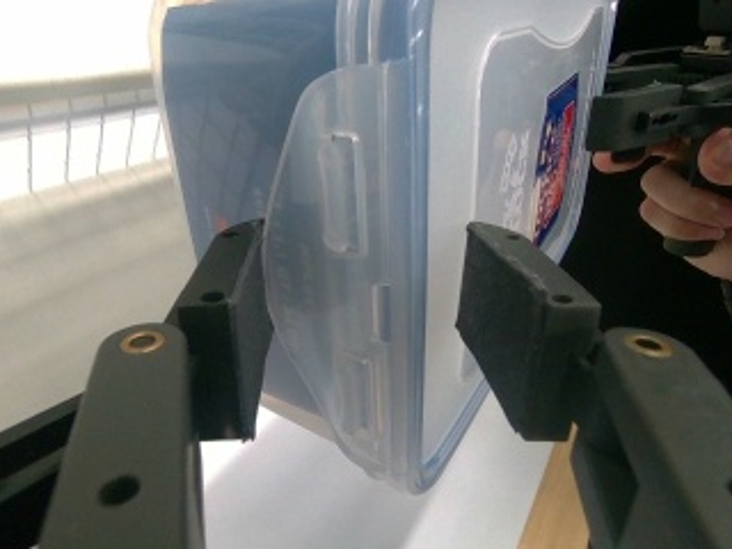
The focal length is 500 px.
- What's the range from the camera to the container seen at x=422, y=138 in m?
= 0.101
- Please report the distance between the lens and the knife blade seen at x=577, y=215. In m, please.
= knife blade not visible
